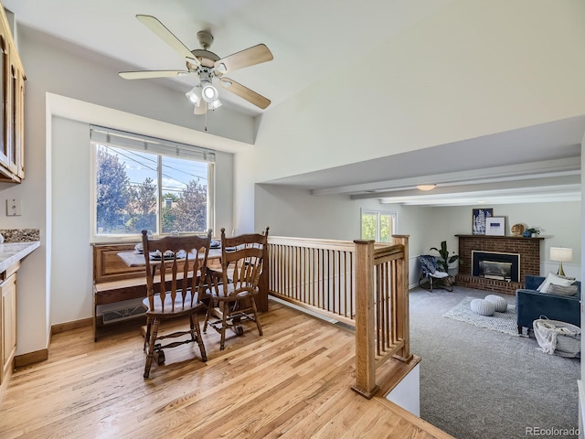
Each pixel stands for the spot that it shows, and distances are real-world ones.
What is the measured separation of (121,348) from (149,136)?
253 cm

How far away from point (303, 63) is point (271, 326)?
2751 mm

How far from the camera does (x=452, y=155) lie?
209 centimetres

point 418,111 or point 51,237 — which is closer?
point 418,111

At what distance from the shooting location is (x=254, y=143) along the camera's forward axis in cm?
354

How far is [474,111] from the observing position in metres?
1.63

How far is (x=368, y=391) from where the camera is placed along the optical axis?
1600 mm

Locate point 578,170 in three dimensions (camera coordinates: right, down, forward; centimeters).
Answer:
(279, -48, 232)

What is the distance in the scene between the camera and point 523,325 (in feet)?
13.5

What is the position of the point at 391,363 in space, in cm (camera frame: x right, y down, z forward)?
(84, 122, 202)

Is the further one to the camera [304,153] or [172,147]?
[172,147]

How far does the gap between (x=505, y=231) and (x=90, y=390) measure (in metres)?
9.49

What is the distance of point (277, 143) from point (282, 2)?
1.59 metres

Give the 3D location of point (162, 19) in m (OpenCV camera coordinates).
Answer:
(-0.99, -1.53, 1.81)

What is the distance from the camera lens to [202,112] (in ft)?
7.50

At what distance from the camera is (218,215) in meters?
3.86

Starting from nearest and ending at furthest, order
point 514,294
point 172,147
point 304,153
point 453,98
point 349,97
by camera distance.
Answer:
point 453,98 → point 349,97 → point 304,153 → point 172,147 → point 514,294

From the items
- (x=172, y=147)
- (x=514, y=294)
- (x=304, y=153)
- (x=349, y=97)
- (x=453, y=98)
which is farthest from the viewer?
(x=514, y=294)

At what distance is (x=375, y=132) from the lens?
2.14 metres

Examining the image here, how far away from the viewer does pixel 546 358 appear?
353 cm

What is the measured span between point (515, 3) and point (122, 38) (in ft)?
9.35

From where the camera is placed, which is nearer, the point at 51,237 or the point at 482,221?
the point at 51,237

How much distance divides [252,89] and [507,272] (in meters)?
8.62
